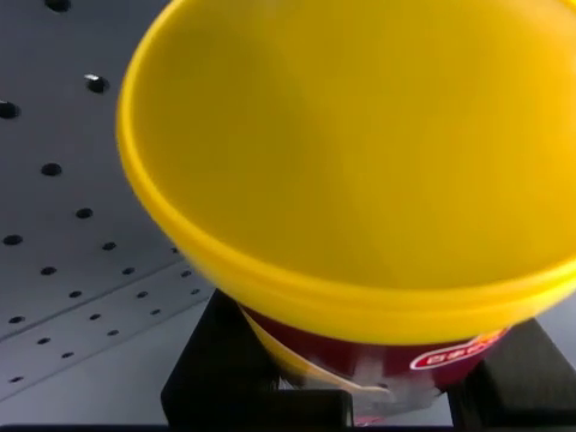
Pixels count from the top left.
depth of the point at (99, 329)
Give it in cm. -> 23.3
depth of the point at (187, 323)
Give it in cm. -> 25.4
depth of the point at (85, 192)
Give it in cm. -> 16.2
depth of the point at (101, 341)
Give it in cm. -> 24.0
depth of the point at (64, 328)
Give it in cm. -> 21.9
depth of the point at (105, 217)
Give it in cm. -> 17.7
